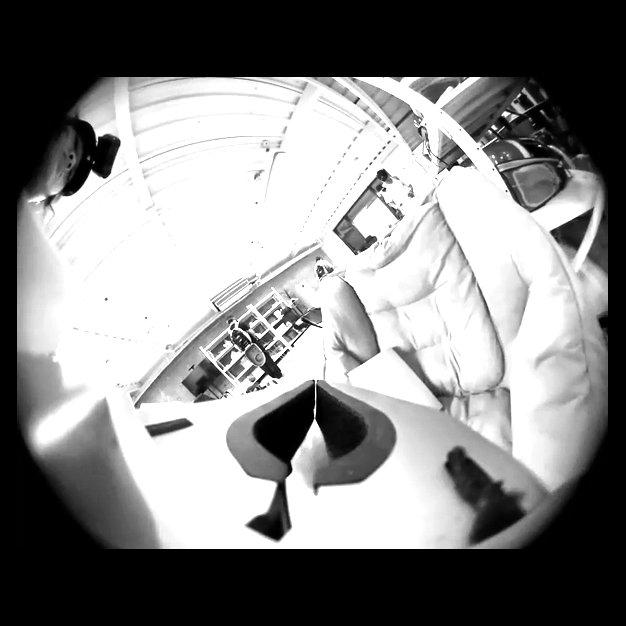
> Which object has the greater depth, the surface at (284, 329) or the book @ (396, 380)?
surface at (284, 329)
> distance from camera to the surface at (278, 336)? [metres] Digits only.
4.45
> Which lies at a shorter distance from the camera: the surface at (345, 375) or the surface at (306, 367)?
surface at (345, 375)
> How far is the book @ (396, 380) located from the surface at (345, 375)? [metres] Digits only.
0.15
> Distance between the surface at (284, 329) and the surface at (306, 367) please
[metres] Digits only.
2.39
